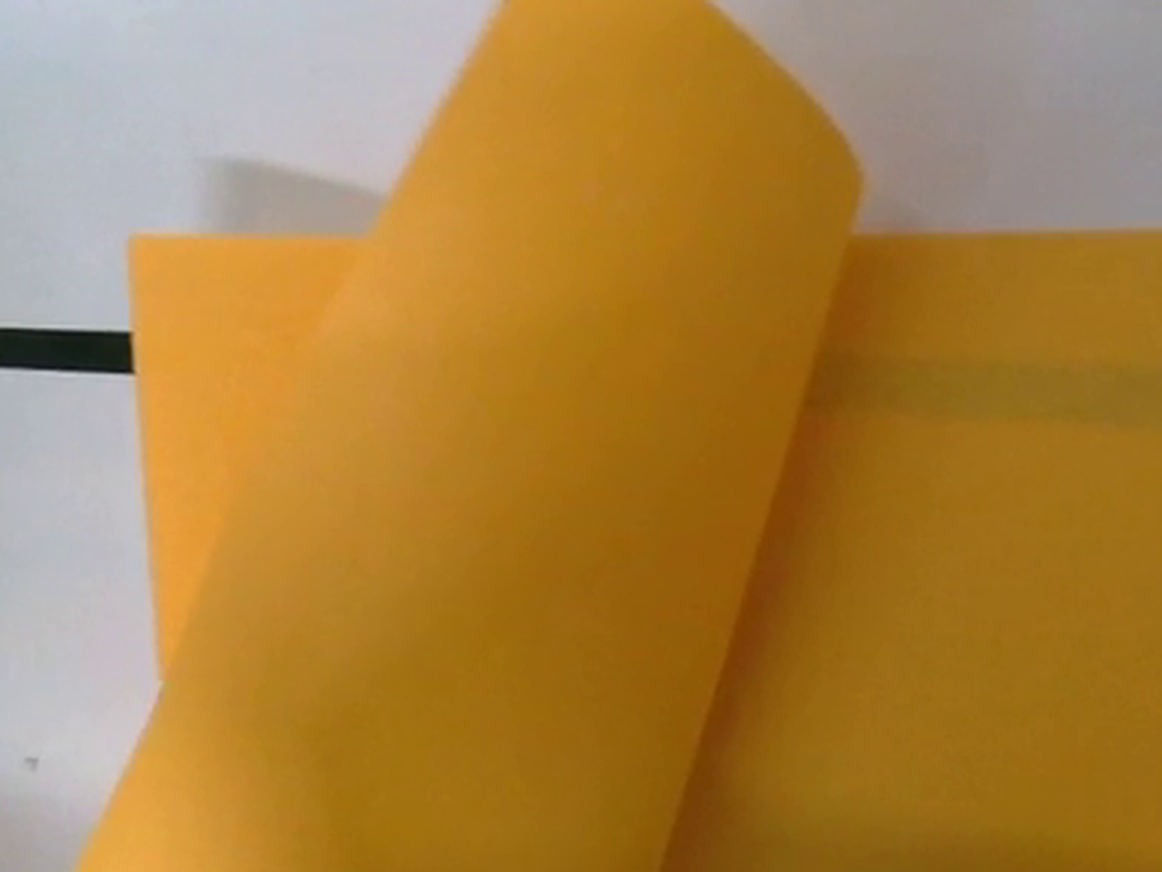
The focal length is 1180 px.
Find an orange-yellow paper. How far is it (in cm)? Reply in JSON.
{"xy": [410, 763], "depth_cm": 8.9}
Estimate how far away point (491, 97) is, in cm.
8.0
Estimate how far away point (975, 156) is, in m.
0.082
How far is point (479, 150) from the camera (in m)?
0.080
